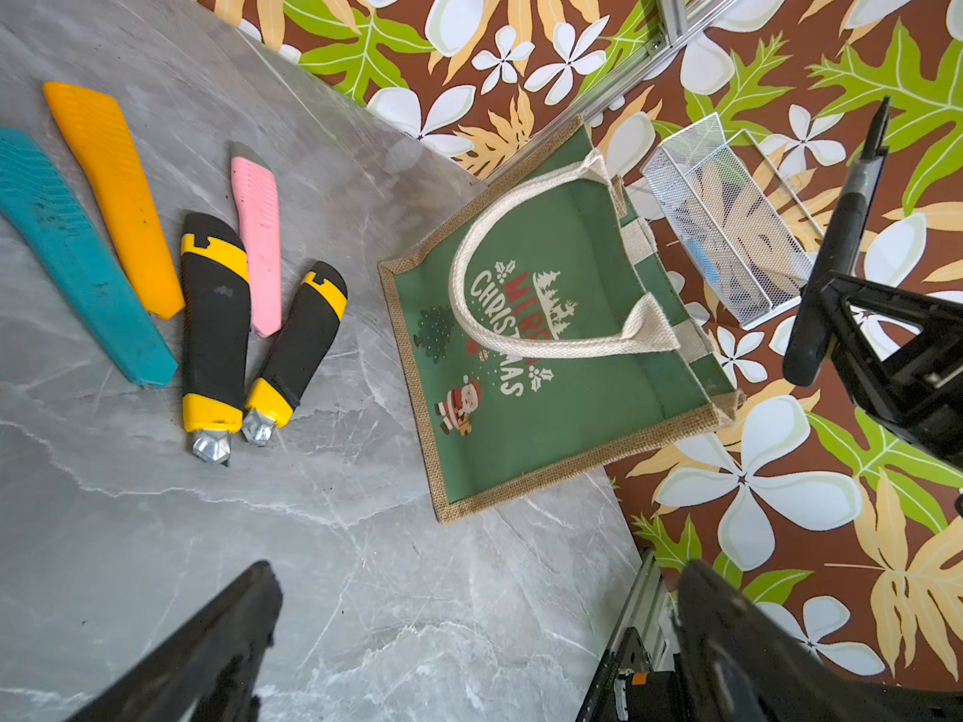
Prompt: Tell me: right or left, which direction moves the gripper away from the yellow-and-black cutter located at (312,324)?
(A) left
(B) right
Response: (B)

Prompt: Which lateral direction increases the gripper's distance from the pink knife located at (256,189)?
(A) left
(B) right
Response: (B)

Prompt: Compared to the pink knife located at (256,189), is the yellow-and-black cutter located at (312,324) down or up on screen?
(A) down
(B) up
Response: (A)

